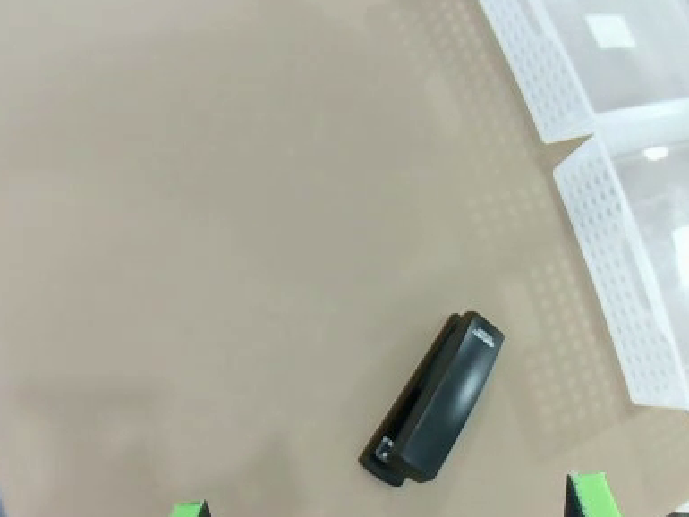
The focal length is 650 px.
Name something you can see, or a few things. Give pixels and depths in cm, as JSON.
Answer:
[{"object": "stapler", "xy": [433, 401], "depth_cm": 37.2}]

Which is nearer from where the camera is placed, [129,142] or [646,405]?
[129,142]

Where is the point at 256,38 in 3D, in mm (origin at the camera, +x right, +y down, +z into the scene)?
(-62, -159, 446)

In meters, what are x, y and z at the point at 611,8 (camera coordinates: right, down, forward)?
(0.254, -0.244, 0.558)

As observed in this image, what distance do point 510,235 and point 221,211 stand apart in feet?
0.68

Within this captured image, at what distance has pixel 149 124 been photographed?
410mm

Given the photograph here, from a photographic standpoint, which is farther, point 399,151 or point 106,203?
point 399,151

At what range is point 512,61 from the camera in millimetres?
498

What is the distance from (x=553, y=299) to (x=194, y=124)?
284 mm

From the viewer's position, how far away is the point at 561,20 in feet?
1.74

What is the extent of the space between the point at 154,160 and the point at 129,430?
6.76 inches

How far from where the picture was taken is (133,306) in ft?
1.25

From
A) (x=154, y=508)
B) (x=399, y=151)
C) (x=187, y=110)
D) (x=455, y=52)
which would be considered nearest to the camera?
(x=154, y=508)

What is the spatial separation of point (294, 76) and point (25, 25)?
19.6 centimetres

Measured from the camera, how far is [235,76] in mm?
435

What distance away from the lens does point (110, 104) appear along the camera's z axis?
40.6cm

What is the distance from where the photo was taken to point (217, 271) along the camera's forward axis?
0.40m

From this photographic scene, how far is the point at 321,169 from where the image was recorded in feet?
1.43
